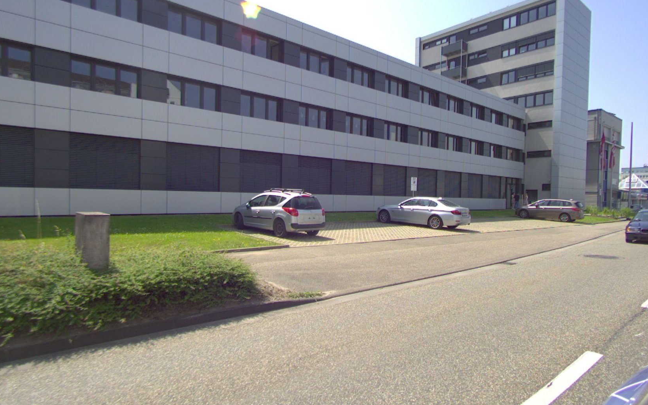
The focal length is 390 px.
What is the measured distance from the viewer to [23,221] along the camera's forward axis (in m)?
13.3

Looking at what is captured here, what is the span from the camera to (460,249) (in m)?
12.1

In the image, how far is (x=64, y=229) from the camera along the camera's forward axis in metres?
11.4

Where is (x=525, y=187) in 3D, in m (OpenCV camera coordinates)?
(23.75, -1.75, 46.86)

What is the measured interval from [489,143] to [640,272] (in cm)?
3219

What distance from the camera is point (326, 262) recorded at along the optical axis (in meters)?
8.98

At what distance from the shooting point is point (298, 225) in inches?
499

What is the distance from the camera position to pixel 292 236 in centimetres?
1334

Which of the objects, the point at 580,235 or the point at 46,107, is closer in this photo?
the point at 46,107

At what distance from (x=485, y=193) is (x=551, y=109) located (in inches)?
592

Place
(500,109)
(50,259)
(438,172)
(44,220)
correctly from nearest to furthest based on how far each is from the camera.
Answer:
(50,259) → (44,220) → (438,172) → (500,109)

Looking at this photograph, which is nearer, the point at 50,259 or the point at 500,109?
the point at 50,259

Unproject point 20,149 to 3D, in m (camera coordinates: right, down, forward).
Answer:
(-11.78, -1.96, 14.72)

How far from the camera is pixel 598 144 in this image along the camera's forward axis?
54.1 m

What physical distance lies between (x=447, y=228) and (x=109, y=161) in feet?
51.5

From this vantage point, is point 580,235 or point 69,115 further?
point 580,235

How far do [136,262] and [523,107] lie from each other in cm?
4633

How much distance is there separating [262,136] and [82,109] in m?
8.78

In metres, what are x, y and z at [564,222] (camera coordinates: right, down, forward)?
(15.67, 1.30, 26.00)

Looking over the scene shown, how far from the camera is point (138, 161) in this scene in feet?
57.7

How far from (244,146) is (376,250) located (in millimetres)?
12046

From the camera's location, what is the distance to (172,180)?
18624 mm

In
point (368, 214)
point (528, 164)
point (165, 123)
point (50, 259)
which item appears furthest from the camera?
point (528, 164)
